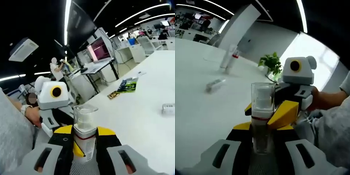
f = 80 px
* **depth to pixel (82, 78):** 6 feet.
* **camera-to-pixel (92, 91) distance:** 6 feet.
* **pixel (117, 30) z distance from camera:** 13 feet.
